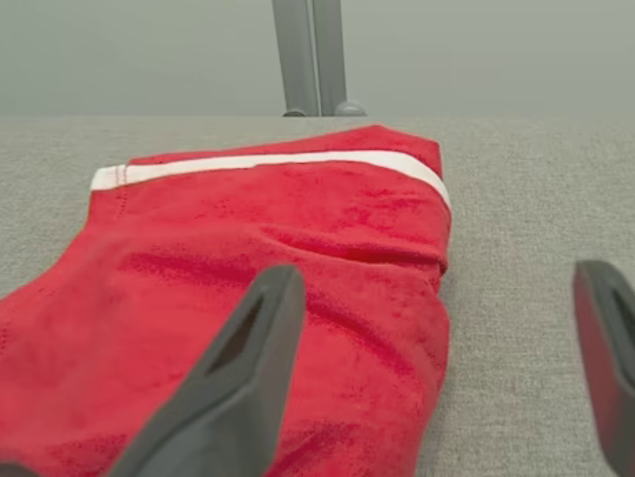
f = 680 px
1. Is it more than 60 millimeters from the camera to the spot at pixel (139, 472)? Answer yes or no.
yes
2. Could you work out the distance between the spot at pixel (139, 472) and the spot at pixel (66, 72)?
around 833 millimeters
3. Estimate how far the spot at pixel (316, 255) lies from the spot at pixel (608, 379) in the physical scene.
around 150 millimeters
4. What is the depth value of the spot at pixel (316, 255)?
around 227 millimeters
